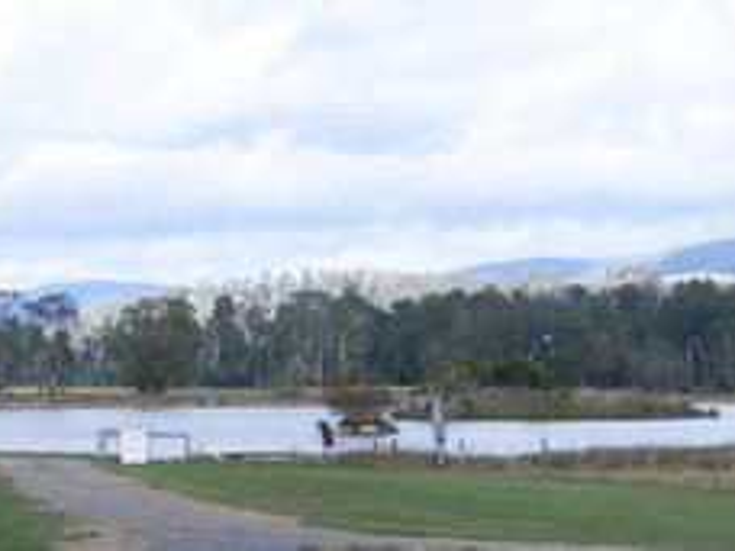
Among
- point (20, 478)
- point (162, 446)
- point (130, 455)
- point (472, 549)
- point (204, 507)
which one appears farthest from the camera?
point (162, 446)

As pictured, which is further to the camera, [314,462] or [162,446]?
[162,446]

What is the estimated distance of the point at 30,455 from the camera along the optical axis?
44.4 m

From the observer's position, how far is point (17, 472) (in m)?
35.8

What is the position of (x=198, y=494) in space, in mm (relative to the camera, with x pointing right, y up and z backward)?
(-2353, -3043, -30470)

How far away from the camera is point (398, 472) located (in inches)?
1662

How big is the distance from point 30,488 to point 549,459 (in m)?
17.8

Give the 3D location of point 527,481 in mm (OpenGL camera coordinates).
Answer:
(2725, -3574, -38638)

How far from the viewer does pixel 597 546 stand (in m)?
22.6

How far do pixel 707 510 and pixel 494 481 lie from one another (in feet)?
27.5

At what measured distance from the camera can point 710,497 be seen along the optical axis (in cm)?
3412

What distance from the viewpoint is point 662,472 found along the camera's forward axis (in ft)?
145

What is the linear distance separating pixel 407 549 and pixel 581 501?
10743 millimetres

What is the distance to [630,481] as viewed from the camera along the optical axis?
40.1 meters

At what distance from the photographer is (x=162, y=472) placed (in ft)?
124

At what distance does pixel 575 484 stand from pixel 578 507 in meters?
8.15

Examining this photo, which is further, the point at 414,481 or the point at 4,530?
the point at 414,481

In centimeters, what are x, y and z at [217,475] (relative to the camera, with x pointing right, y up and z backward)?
(-253, -337, -3704)

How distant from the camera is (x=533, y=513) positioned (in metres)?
28.0

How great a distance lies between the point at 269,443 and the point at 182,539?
1616 inches

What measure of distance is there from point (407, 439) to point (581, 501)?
38.0 metres

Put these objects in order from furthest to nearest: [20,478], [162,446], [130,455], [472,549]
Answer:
[162,446], [130,455], [20,478], [472,549]
